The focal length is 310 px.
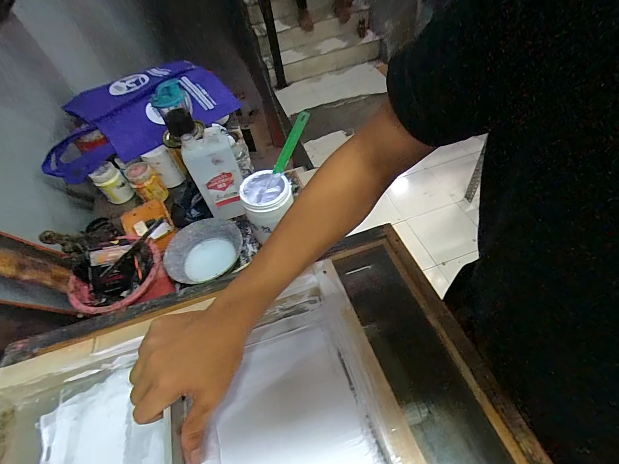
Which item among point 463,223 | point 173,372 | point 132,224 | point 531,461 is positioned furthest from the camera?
point 463,223

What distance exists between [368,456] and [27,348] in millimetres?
472

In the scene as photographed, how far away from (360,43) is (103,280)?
2680 mm

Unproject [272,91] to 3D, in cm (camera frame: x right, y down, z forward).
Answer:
(-31.6, -118.8, 264.2)

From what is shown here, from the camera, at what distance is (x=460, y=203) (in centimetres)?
166.6

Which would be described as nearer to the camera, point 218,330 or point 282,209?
point 218,330

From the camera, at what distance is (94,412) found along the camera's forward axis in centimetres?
37.5

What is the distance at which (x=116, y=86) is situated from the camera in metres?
0.94

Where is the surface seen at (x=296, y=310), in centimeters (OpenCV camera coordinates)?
(-1.8, 11.0, 43.7)

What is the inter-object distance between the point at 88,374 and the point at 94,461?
0.340ft

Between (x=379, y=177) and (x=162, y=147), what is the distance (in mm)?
641

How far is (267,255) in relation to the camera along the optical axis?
1.094ft

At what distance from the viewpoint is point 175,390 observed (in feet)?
0.92

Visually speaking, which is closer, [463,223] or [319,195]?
[319,195]

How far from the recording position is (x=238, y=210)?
742 mm

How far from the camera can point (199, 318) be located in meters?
0.31

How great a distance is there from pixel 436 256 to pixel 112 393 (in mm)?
1418

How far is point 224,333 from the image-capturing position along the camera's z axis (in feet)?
1.03

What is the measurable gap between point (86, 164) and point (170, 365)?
2.414ft

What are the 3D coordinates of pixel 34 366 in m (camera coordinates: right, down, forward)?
(-0.335, 0.164, 0.380)

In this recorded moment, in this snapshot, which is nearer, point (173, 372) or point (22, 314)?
point (173, 372)

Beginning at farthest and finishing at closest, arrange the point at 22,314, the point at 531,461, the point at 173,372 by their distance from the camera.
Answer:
the point at 22,314
the point at 531,461
the point at 173,372

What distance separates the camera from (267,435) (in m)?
0.35
